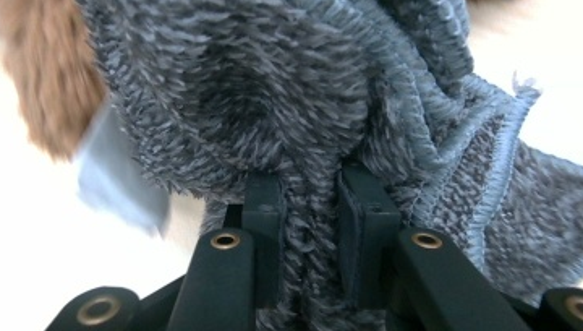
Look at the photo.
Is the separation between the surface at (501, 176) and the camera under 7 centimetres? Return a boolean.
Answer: false
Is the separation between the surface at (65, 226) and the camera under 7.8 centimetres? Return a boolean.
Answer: false
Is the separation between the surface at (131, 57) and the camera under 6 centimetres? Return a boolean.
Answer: false
